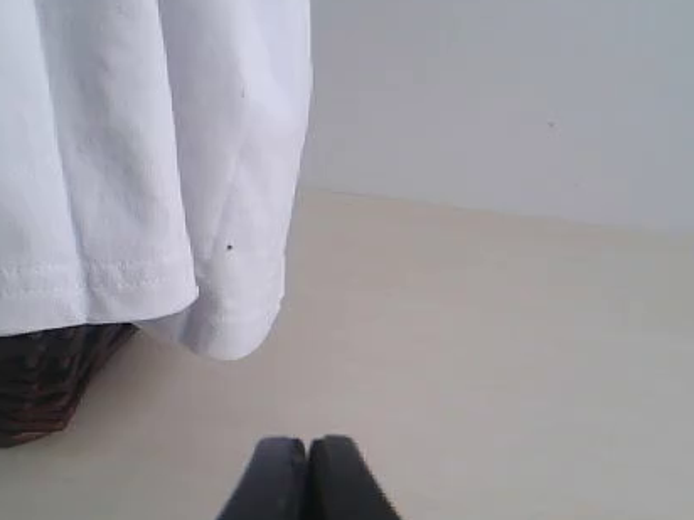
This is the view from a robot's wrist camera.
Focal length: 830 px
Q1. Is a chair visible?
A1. No

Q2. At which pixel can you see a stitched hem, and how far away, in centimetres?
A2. (21, 278), 24.1cm

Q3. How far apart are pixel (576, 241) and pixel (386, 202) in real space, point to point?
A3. The distance of pixel (576, 241) from pixel (386, 202) is about 14.9cm.

